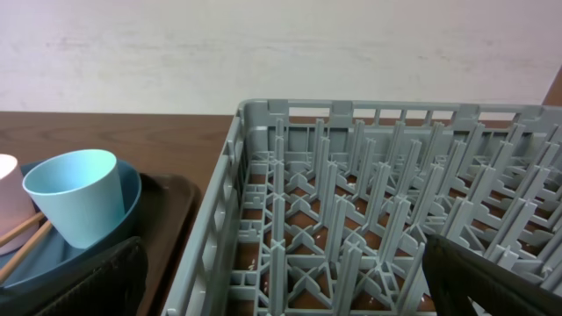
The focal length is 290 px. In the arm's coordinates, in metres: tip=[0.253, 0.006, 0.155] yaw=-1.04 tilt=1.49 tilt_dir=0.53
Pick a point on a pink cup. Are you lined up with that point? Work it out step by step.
Pink cup: pixel (16, 205)
Going straight down, the gripper lands: below the image
Offset right in the image ≈ -0.257 m
Offset up in the image ≈ 0.149 m
Image right, in the arm's axes = (cos(yaw), sin(yaw)) = (cos(-1.04), sin(-1.04)) = (0.506, -0.862)
Image up, in the arm's axes = (-sin(yaw), cos(yaw)) = (0.862, 0.506)
Move = offset right * image right + offset up * image up = -0.257 * (0.506, -0.862) + 0.149 * (0.862, 0.506) = (-0.002, 0.297) m
Goal = tip + move = (0.253, 0.006) + (-0.002, 0.297) = (0.251, 0.303) m
Distance to move = sqrt((-0.002)^2 + 0.297^2) = 0.297 m
Lined up (within 0.02 m)? 0.297 >= 0.02, so no
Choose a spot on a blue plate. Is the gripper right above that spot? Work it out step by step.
Blue plate: pixel (54, 254)
Going straight down, the gripper lands: below the image
Offset right in the image ≈ -0.230 m
Offset up in the image ≈ 0.135 m
Image right, in the arm's axes = (cos(yaw), sin(yaw)) = (cos(-1.04), sin(-1.04)) = (0.506, -0.862)
Image up, in the arm's axes = (-sin(yaw), cos(yaw)) = (0.862, 0.506)
Move = offset right * image right + offset up * image up = -0.230 * (0.506, -0.862) + 0.135 * (0.862, 0.506) = (0.000, 0.267) m
Goal = tip + move = (0.253, 0.006) + (0.000, 0.267) = (0.253, 0.273) m
Distance to move = sqrt(0.000^2 + 0.267^2) = 0.267 m
Lined up (within 0.02 m)? 0.267 >= 0.02, so no
